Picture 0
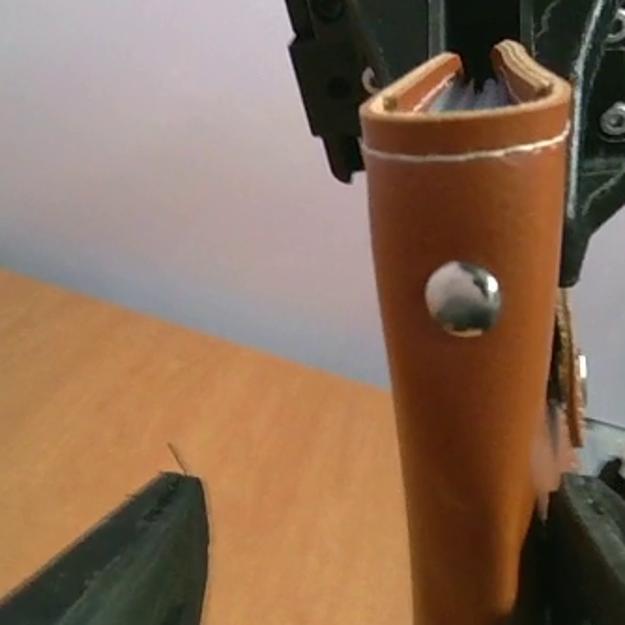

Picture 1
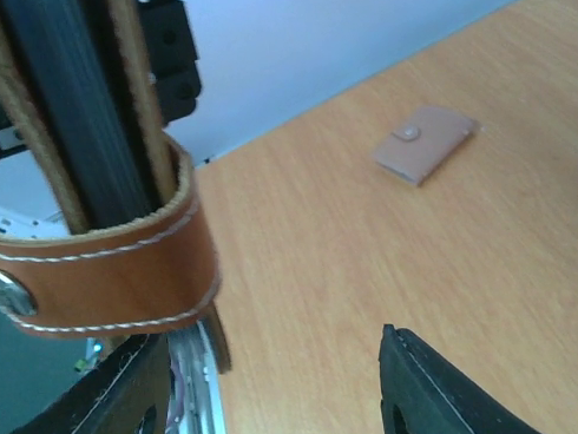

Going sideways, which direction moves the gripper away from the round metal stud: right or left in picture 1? right
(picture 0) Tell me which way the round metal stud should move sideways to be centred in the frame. left
